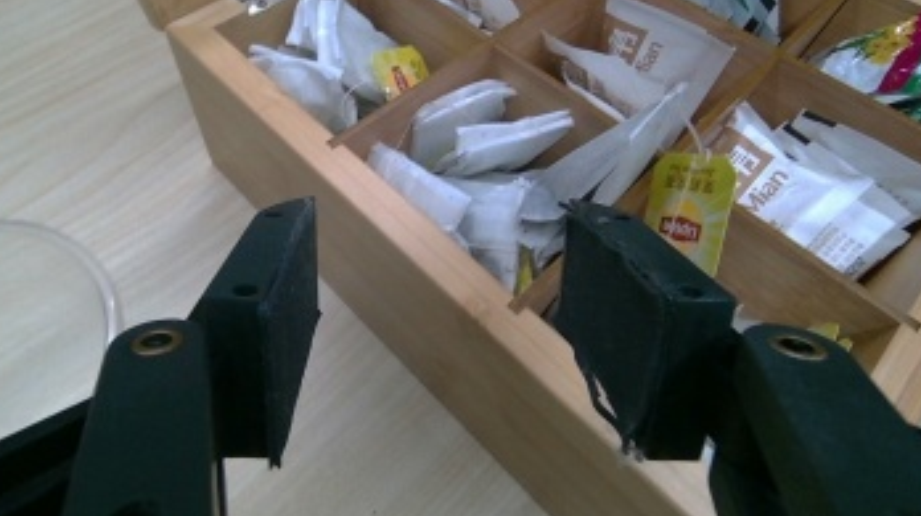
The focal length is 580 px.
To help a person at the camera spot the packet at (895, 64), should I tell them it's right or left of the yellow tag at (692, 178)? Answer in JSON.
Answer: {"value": "right"}
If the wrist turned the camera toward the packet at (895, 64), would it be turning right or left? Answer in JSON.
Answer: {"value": "right"}
